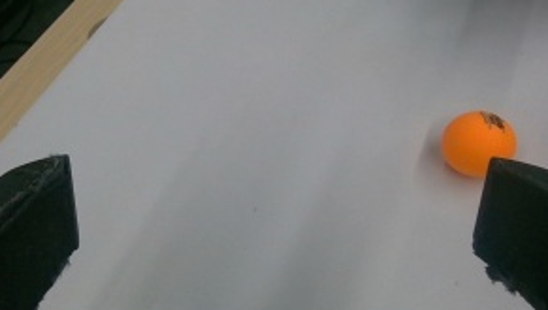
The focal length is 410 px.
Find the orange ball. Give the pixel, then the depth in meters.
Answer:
[479,143], 0.245 meters

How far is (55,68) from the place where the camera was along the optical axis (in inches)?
16.28

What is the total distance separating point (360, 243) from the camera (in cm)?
26.1

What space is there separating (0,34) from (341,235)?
6.167ft

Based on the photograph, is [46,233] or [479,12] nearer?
[46,233]

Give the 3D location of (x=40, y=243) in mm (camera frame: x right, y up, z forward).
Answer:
(-40, -15, 67)

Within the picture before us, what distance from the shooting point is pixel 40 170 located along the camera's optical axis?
72 mm

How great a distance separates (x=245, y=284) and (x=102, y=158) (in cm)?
16.0

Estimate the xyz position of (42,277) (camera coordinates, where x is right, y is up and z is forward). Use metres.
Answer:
(-0.040, -0.021, 0.068)

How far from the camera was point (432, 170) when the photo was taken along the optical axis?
280mm

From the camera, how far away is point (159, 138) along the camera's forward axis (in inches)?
12.84

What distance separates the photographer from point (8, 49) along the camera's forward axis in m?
1.547

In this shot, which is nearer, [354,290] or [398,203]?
[354,290]

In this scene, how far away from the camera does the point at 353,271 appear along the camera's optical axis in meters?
0.252

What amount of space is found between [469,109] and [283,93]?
5.36 inches

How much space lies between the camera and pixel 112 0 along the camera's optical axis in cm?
46.5

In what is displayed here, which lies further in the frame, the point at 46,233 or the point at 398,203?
the point at 398,203

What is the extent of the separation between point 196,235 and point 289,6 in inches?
9.27
